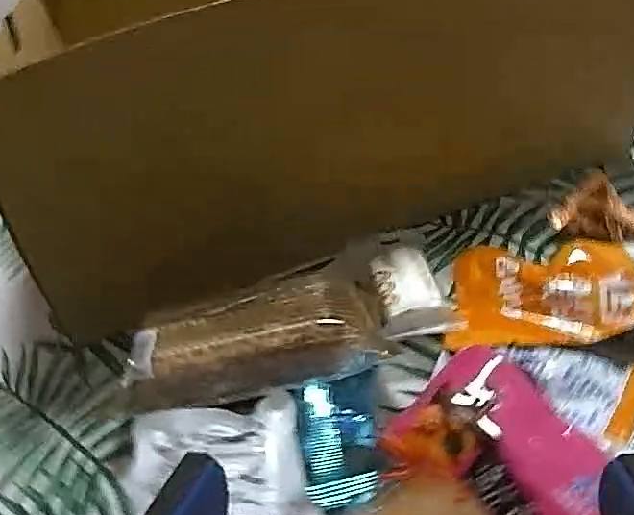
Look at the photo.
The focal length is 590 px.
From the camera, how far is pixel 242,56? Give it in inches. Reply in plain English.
The distance from the camera to pixel 242,56 comes out to 8 inches.

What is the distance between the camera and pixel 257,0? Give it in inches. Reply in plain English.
The distance from the camera to pixel 257,0 is 7 inches.

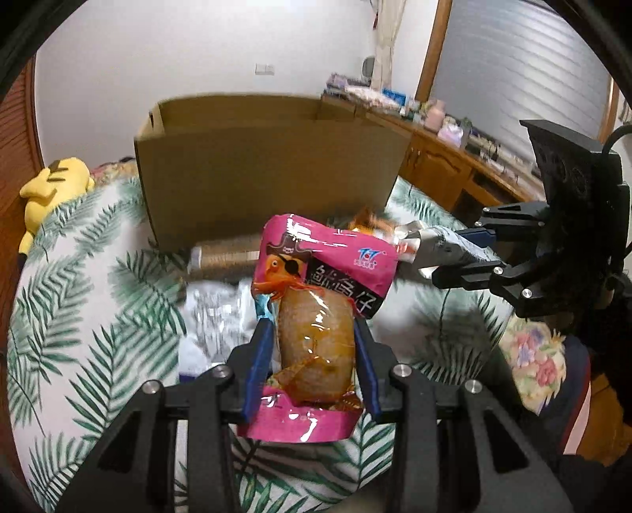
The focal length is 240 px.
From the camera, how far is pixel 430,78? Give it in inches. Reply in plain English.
The distance from the camera to pixel 430,78 comes out to 54 inches.

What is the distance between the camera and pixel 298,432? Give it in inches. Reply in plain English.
The distance from the camera to pixel 298,432 is 3 inches.

